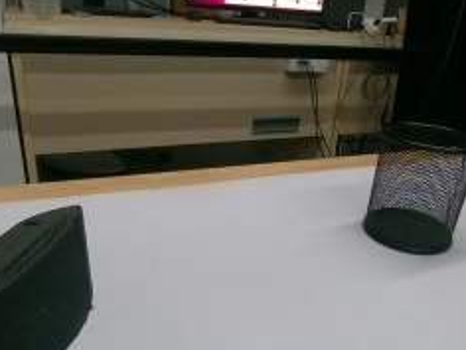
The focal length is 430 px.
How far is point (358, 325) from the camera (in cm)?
28.2
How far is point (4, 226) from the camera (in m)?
0.365
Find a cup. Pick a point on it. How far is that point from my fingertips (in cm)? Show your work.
Where the fingertips would meet: at (286, 222), depth ≈ 11.4 cm
Cup: at (427, 161), depth ≈ 34.6 cm
Ahead = object depth - fingertip depth = 34.6 - 11.4 = 23.2 cm
Right of the fingertips ≈ 13.4 cm
Down from the fingertips ≈ -3.4 cm
Straight-line distance = √(ahead² + right² + down²) = √(23.2² + 13.4² + (-3.4)²) = 27.0 cm
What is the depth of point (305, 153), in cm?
189.0
